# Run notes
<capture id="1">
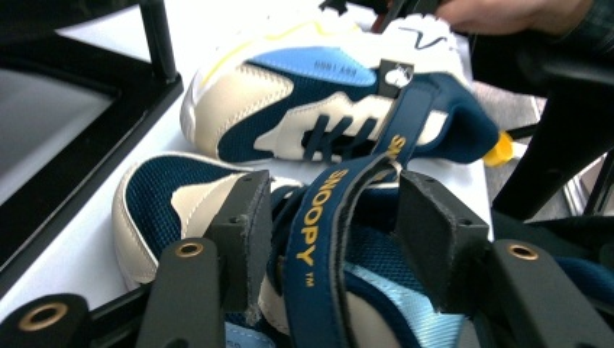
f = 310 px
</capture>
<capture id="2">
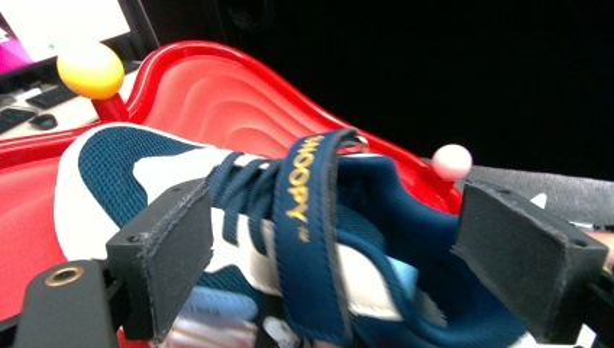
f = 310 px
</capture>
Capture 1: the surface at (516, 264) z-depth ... 2.4 inches
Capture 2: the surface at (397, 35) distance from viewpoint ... 49.2 inches
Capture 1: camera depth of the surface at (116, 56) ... 10.1 inches
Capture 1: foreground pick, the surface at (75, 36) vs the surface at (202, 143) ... the surface at (202, 143)
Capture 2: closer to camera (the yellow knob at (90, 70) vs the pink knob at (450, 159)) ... the yellow knob
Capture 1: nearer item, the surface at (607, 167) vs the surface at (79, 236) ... the surface at (79, 236)
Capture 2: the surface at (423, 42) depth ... 48.8 inches
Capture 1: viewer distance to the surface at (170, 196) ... 5.7 inches
